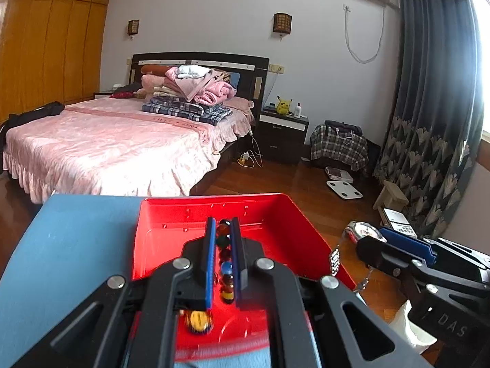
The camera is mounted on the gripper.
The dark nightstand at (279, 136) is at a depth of 194 centimeters.
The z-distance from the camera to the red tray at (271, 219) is 37 centimeters.
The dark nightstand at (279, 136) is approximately 49 centimeters in width.
